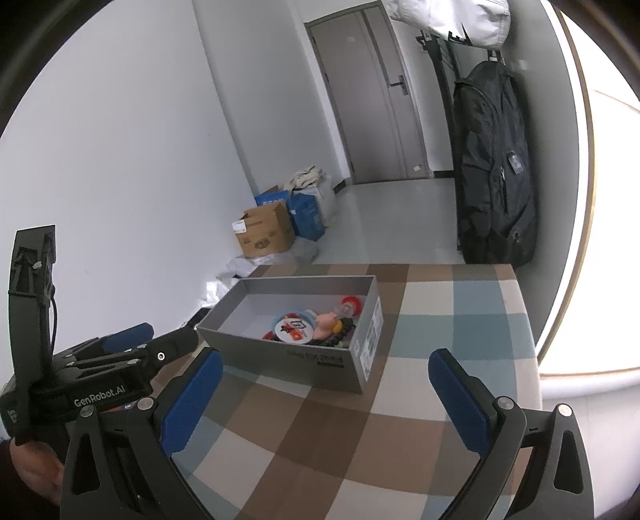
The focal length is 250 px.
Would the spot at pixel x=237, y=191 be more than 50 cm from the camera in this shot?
Yes.
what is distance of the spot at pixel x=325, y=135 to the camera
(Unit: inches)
84.1 in.
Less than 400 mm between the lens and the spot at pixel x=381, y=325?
Yes.
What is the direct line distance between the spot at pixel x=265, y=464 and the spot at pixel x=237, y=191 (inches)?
53.1 in.
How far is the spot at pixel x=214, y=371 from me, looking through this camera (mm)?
91 mm.
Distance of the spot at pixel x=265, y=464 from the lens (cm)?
15.7 cm.
